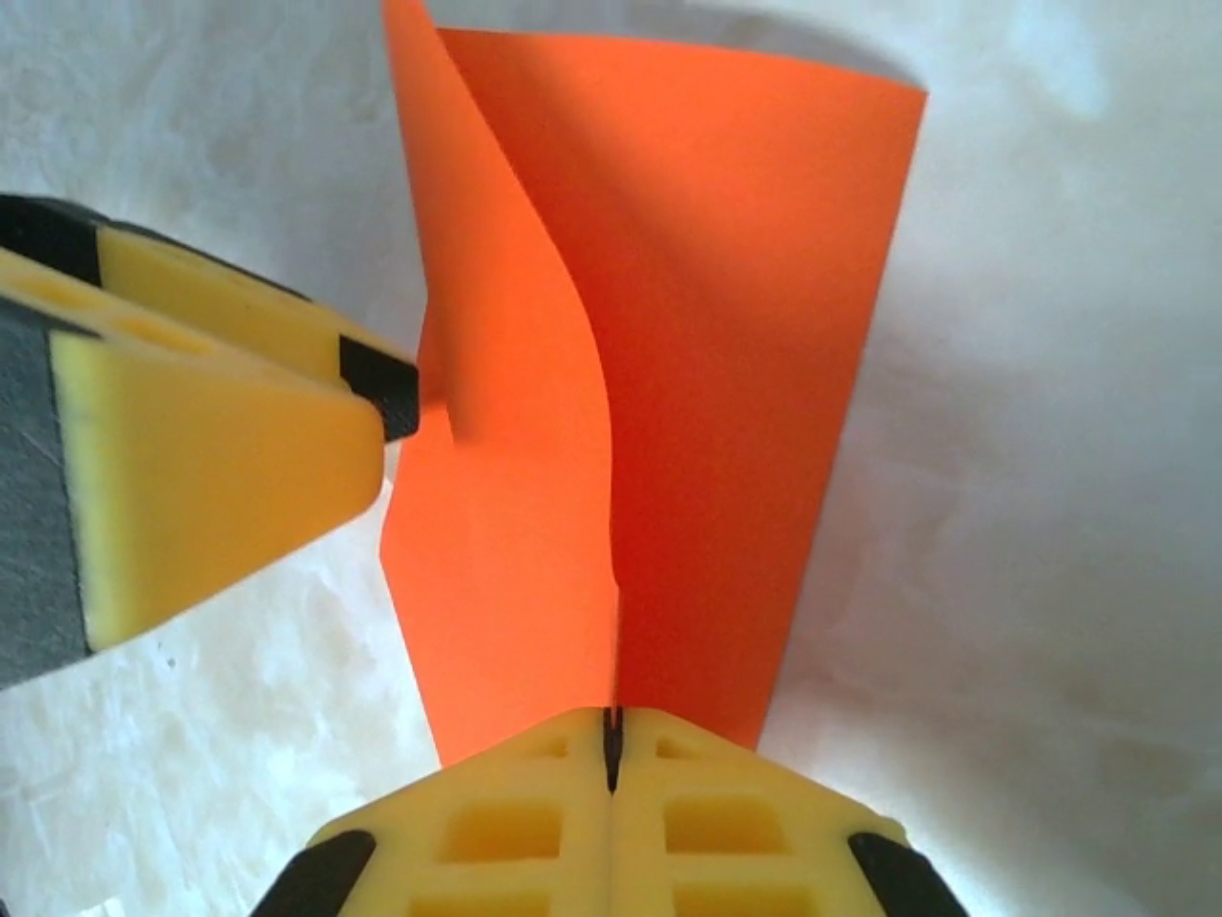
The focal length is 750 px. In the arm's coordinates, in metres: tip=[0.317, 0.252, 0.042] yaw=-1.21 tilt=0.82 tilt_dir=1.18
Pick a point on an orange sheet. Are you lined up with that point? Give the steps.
Orange sheet: at (655, 218)
Going straight down, the gripper lands at: (730, 705)
Offset right in the picture ≈ -0.008 m
Offset up in the picture ≈ 0.077 m
Picture right, in the arm's axes = (cos(yaw), sin(yaw)) = (cos(-1.21), sin(-1.21)) = (0.353, -0.936)
Picture up, in the arm's axes = (-sin(yaw), cos(yaw)) = (0.936, 0.353)
Move = offset right × picture right + offset up × picture up = -0.008 × (0.353, -0.936) + 0.077 × (0.936, 0.353) = (0.069, 0.035) m
Target = tip + move = (0.317, 0.252) + (0.069, 0.035) = (0.386, 0.287) m
Distance to move = √(0.069² + 0.035²) = 0.077 m
Lined up (within 0.02 m)? 0.077 ≥ 0.02, so no
